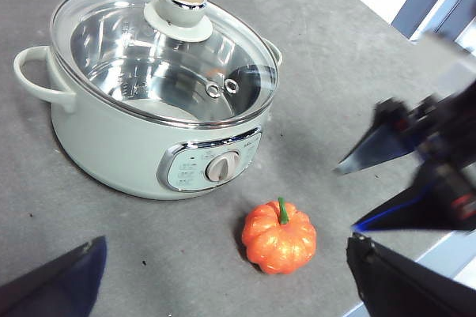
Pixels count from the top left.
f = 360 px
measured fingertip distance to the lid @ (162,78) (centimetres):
39.7
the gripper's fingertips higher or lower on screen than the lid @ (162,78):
lower
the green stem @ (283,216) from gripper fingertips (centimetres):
27.3
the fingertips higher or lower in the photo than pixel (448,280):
higher
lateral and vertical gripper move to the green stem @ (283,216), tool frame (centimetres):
6.1 to the right / 11.2 down
